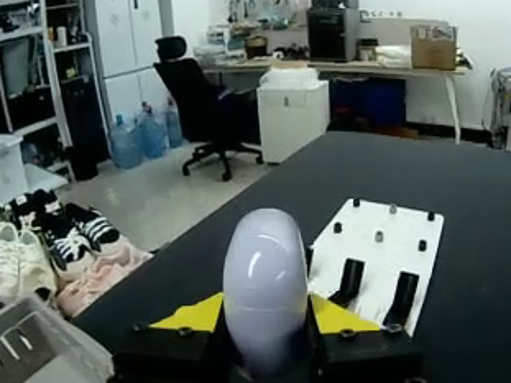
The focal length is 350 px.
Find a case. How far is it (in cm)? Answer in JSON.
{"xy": [265, 270], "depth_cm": 9.5}
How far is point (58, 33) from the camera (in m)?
2.55
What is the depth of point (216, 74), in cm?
394.3
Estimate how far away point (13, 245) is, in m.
0.71
